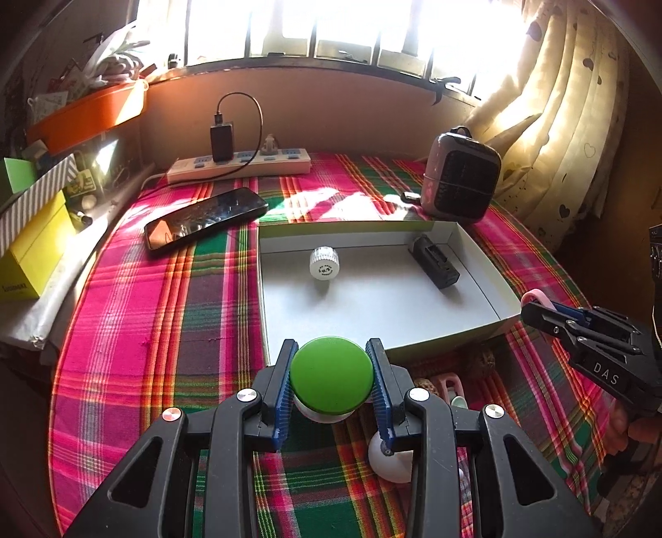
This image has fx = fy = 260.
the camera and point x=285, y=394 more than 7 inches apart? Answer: nope
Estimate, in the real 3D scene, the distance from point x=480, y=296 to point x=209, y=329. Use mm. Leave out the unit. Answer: 279
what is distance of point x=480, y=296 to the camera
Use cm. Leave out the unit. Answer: 25.3
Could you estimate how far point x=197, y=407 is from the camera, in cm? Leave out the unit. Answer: 14.8
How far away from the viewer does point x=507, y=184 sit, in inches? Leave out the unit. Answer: 21.3
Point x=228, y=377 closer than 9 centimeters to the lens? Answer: nope
